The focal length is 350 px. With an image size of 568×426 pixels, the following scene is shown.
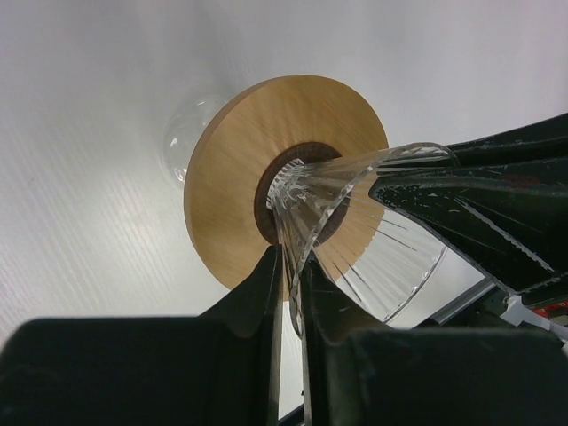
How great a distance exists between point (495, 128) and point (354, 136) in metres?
0.394

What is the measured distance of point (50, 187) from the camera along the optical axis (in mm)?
243

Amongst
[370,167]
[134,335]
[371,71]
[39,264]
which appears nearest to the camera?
[134,335]

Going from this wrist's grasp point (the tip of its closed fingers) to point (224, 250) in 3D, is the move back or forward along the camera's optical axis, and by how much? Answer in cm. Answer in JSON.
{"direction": "forward", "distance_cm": 2.0}

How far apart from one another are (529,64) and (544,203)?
456mm

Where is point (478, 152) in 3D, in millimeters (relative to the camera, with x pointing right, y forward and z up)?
(78, 141, 25)

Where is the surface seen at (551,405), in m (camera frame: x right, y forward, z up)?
(0.022, 0.029, -0.016)

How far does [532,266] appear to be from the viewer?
0.474 feet

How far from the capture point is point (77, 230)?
0.260m

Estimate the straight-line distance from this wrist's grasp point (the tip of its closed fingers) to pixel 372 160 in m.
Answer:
0.055

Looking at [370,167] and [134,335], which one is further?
[370,167]

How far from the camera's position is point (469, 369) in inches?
1.20

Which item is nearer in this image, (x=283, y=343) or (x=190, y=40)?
(x=190, y=40)

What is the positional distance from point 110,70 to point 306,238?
200 millimetres

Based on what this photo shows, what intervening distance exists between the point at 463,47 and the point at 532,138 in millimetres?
332

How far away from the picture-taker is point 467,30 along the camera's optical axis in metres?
0.392

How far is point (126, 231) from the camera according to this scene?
27.8 centimetres

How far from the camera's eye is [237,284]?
0.588 ft

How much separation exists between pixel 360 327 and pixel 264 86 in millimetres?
117

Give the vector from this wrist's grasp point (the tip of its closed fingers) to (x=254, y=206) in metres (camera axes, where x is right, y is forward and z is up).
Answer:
(-0.018, 0.020, 0.023)

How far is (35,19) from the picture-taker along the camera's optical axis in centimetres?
21.1

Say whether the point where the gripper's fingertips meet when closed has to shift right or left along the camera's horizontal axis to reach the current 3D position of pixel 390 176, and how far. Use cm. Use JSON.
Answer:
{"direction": "right", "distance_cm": 4.6}

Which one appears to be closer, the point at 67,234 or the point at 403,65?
the point at 67,234

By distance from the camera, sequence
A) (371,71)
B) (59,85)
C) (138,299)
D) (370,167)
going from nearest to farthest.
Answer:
1. (370,167)
2. (59,85)
3. (138,299)
4. (371,71)

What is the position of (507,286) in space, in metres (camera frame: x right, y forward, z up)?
(0.099, 0.155, -0.033)

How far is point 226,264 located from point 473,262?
11.8 cm

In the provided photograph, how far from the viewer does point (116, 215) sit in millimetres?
271
